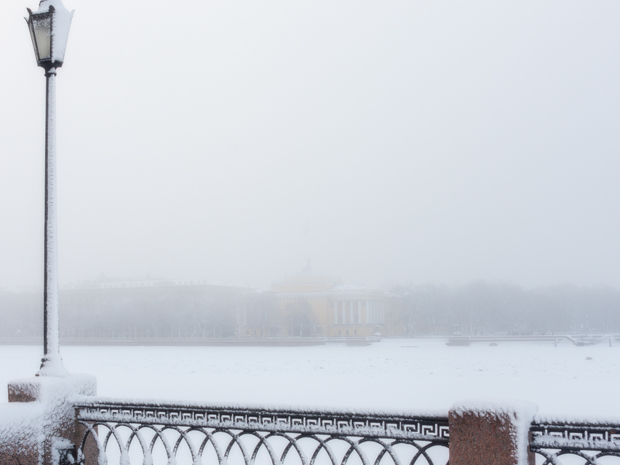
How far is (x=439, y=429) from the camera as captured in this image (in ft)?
15.8

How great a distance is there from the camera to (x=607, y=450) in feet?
14.8

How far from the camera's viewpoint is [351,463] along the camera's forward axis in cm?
1349

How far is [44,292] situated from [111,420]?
1519 millimetres

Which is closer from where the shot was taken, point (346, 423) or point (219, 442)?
point (346, 423)

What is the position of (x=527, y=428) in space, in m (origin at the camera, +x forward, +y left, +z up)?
(4.66, -1.50, -1.36)

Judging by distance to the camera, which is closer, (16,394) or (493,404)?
(493,404)

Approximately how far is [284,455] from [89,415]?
1.86 m

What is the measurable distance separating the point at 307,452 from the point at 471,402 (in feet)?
33.8

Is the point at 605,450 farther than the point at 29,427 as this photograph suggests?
No

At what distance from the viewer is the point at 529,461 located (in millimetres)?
4674

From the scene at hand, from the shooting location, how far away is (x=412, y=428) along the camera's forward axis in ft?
16.1

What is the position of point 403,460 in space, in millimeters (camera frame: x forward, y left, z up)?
(15521, -2171, -5360)

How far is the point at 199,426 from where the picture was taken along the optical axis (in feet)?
18.4

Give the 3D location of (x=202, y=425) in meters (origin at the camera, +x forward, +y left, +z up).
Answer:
(5.60, 0.92, -1.65)

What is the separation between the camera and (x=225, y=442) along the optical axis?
51.0 feet

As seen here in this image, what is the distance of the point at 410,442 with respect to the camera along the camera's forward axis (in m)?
4.84

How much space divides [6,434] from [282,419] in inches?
92.7

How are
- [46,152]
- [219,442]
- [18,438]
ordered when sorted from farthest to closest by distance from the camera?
[219,442]
[46,152]
[18,438]

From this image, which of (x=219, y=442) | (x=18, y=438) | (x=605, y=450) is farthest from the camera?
(x=219, y=442)

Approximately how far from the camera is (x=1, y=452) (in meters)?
5.34

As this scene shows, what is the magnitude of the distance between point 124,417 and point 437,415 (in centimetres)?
282

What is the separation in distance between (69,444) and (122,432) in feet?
31.9
